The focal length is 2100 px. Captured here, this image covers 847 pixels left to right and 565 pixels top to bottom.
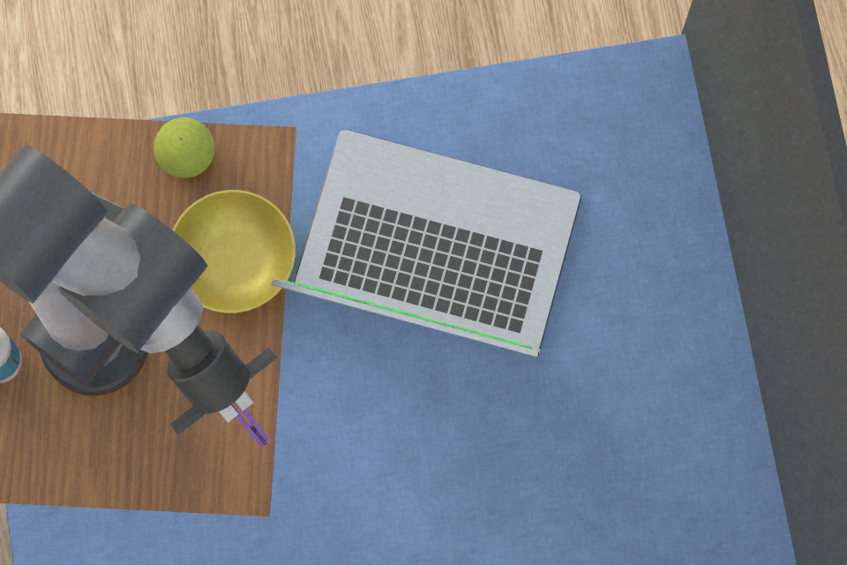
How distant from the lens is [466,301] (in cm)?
264.2

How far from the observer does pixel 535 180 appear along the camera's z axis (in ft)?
8.79

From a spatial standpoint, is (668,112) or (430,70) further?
(430,70)

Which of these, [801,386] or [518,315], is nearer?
[801,386]

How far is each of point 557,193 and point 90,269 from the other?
0.83m

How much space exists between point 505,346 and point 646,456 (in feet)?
0.95

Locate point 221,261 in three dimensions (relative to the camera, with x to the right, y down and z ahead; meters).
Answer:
(-0.256, -0.026, 2.662)

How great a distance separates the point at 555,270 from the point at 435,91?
28.6cm

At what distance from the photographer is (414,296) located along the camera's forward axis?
264.3cm

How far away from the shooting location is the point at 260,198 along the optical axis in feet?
8.67

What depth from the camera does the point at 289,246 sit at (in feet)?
8.65

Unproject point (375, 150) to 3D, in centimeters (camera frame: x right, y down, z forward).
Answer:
(-6.2, -16.9, 269.0)

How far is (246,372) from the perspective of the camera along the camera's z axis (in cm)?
218.8

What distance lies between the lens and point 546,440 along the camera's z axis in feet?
8.57

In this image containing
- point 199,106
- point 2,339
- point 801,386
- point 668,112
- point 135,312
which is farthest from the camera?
point 199,106

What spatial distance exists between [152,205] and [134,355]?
0.21m

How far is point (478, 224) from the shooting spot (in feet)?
8.75
